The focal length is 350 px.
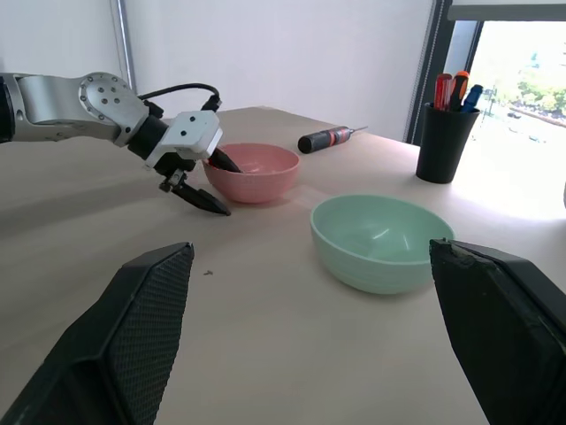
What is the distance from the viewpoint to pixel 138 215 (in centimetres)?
40.9

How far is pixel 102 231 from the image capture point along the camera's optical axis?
37.5 centimetres

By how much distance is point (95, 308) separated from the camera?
0.065 metres

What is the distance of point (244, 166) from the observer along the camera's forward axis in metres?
0.512

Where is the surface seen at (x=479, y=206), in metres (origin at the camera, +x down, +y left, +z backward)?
(-0.011, -0.279, -0.485)

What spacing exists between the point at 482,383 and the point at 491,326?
14mm

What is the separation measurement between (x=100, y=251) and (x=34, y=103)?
0.146 meters

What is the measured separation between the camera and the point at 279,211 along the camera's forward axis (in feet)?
1.436

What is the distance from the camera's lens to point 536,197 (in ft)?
1.718

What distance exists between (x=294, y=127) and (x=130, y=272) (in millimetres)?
790

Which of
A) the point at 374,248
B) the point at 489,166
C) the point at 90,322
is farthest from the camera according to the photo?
the point at 489,166

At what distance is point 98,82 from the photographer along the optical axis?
1.109 ft

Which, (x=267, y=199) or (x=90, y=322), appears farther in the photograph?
(x=267, y=199)

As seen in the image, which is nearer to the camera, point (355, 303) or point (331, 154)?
point (355, 303)

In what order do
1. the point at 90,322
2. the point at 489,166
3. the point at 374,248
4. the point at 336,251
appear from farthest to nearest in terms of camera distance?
the point at 489,166, the point at 374,248, the point at 336,251, the point at 90,322

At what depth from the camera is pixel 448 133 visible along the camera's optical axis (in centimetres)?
51.9

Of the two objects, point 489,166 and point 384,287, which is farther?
point 489,166

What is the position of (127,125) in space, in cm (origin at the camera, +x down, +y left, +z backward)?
(-9.0, 15.4, -35.1)

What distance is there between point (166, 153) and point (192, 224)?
85 mm

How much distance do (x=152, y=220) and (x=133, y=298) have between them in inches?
14.08

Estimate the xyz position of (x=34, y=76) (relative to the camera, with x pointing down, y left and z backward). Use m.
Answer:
(-0.124, 0.221, -0.309)

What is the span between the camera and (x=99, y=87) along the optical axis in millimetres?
338

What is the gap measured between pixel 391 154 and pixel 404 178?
0.128 metres
